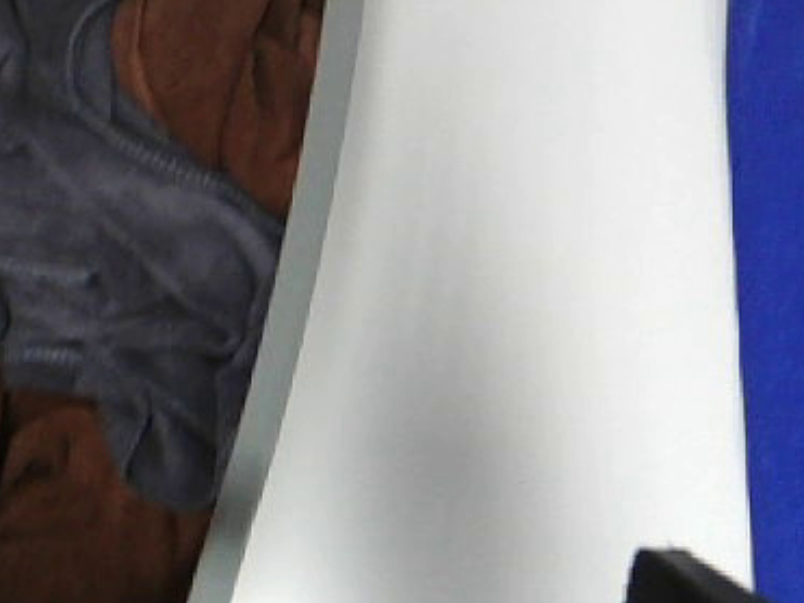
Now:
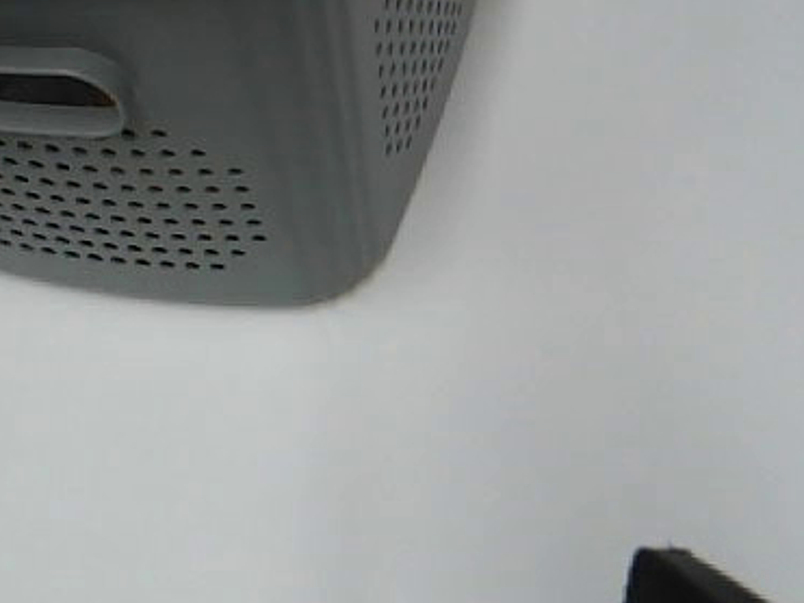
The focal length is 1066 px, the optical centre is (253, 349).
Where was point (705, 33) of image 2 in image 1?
[538, 337]
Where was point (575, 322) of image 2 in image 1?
out of view
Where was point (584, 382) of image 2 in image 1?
out of view
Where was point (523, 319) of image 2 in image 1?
out of view
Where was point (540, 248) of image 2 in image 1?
out of view
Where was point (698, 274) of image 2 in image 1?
out of view
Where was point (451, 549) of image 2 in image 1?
out of view
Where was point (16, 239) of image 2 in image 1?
out of view
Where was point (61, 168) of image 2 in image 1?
out of view
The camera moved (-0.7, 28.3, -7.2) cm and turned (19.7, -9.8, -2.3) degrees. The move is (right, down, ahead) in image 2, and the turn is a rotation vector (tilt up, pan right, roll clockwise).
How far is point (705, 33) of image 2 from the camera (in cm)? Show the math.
Match in image 1: (538, 337)
Lens distortion: small
With the camera's turn undone = (538, 337) rotated by (-19.7, 9.8, 2.3) degrees = (764, 748)
Parallax in y = 748 - 33 = 715 px
Pixels from centre = 748 - 349 = 399 px
Depth = (focal length * move down - pixels from centre * move ahead) / parallax = (1066 * 28.3 - 399 * (-7.2)) / 715 = (30167.8 - (-2872.8)) / 715 = 33040.6 / 715 = 46.2 cm
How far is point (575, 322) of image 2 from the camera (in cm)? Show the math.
Match in image 1: out of view, so can't triangulate
Estimated depth ≈ 40.9 cm
